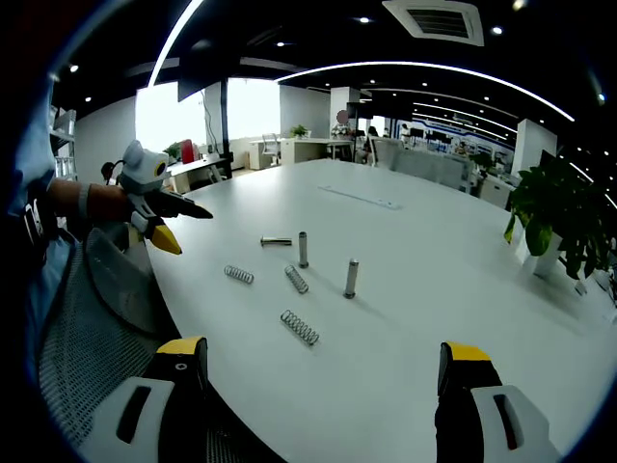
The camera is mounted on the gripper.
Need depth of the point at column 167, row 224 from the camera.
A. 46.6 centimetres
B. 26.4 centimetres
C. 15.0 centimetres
A.
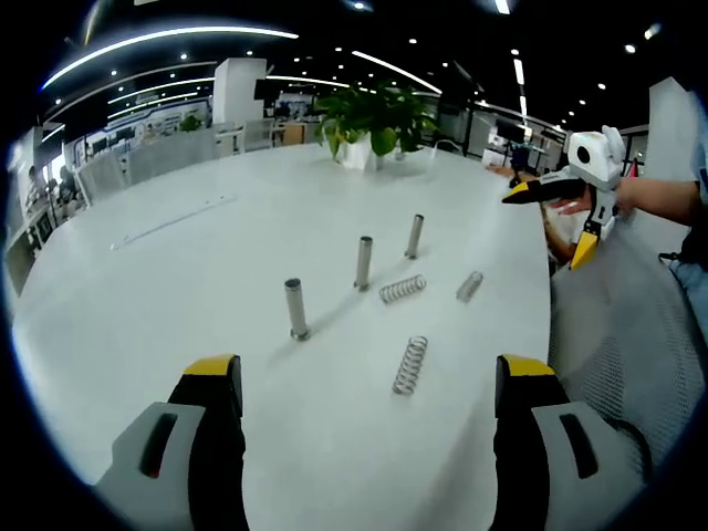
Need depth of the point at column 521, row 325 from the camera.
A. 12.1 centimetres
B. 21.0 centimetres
B.
